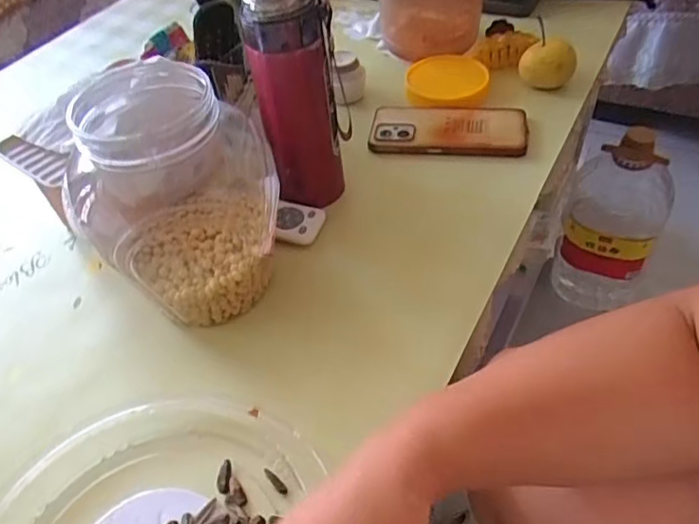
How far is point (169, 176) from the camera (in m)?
0.366
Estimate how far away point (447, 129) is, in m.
0.594
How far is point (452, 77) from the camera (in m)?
0.633
